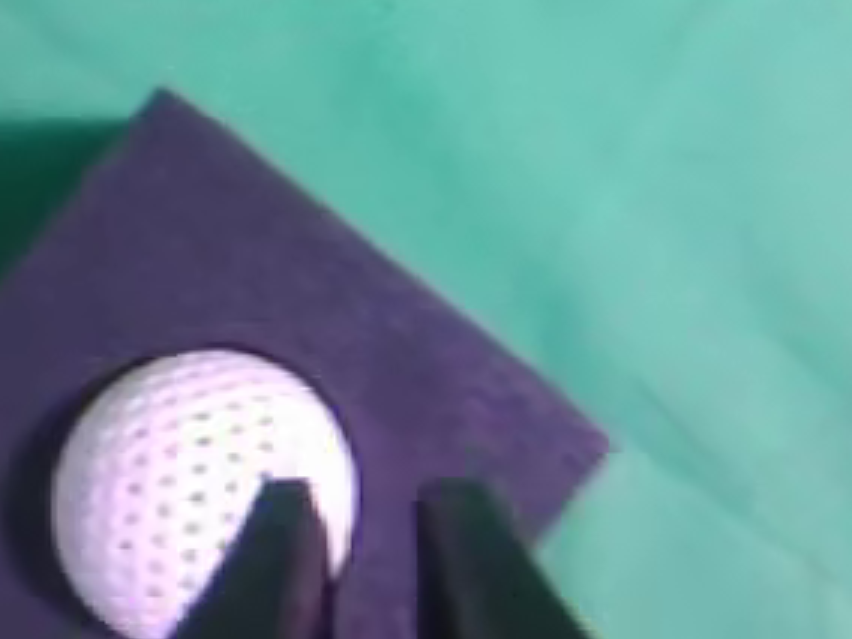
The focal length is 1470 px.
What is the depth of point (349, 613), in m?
0.203
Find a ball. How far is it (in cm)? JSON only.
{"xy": [172, 472], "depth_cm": 18.8}
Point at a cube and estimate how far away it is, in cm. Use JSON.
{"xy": [418, 349], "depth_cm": 20.4}
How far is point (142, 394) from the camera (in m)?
0.193
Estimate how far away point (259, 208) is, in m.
0.204
